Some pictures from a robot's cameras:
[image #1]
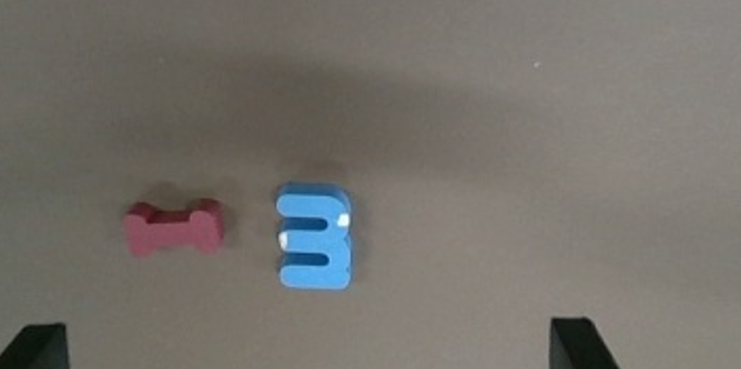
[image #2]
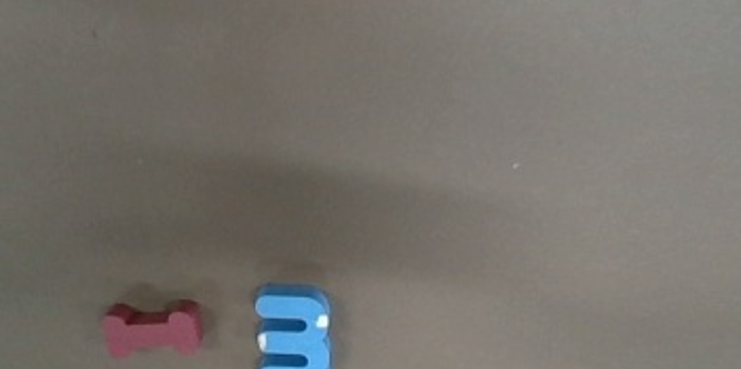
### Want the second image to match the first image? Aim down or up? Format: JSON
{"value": "down"}

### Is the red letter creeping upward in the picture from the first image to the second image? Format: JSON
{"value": "no"}

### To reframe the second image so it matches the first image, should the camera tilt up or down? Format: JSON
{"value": "down"}

